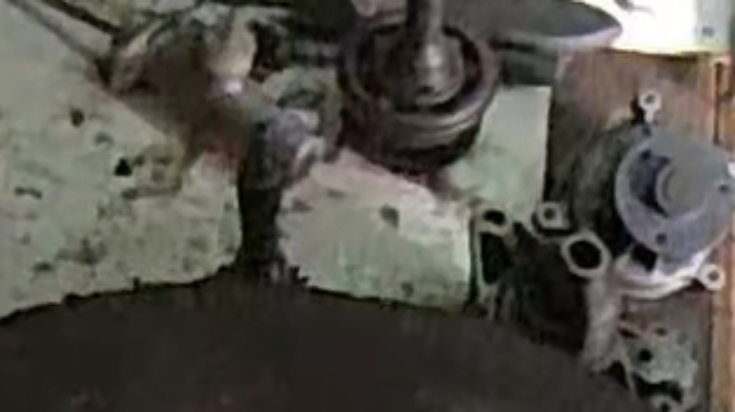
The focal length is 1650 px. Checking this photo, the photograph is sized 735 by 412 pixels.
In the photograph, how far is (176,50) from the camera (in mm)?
876

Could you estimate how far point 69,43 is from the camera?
35.71 inches

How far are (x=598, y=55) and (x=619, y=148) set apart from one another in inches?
4.24

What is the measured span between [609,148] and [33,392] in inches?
13.02

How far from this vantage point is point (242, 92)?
862mm

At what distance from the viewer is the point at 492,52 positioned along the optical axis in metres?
0.902

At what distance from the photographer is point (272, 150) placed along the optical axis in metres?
0.861

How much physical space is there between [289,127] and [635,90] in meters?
0.200

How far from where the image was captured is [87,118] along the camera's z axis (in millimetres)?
885

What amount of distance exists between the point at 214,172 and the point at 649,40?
0.264 metres

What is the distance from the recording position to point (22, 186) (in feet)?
2.792

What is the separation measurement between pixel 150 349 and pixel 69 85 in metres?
0.274

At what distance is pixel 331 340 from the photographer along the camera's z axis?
669 mm

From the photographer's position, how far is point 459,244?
84.7 centimetres

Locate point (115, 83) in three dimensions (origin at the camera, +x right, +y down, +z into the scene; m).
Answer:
(-0.136, -0.066, 0.900)

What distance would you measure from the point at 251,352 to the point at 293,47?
292 mm

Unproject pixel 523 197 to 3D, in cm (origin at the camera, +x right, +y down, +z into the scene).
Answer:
(8.2, -0.4, 86.9)

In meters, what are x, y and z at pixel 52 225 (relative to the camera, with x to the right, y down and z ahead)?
(-0.158, 0.010, 0.840)
